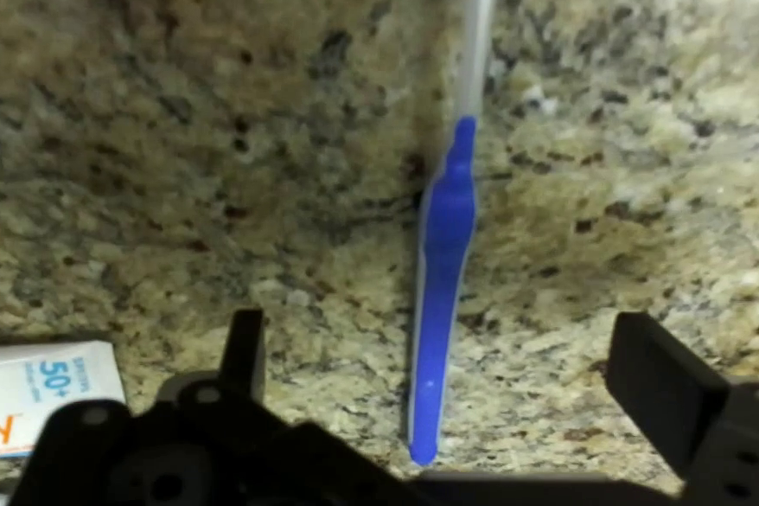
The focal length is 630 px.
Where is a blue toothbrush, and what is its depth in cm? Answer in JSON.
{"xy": [448, 223], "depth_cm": 14.4}
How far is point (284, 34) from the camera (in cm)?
12.6
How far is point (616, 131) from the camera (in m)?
0.140
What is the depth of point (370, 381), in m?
0.202
